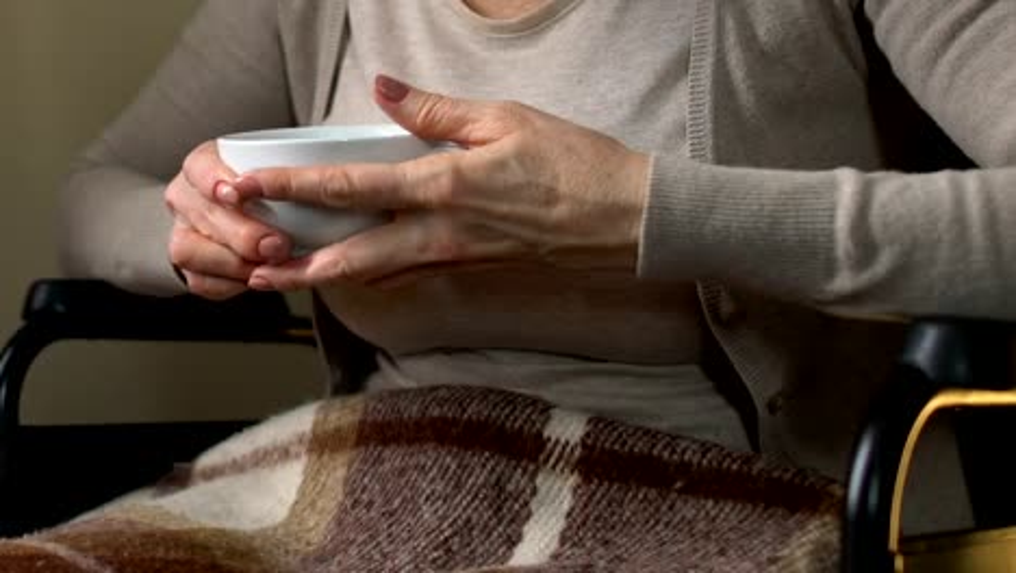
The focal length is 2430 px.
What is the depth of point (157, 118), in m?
1.403
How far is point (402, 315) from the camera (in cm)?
124.5
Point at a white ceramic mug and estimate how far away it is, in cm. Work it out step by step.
Pixel: (320, 153)
Edge pixels: (231, 168), (448, 146)
Apparent size = √((448 - 231)² + (168 - 146)²) = 218 px
Physical size ≈ 9.5 cm
Depth = focal length × physical size / apparent size = 2430 × 9.5 / 218 = 105.9 cm
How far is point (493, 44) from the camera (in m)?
1.227
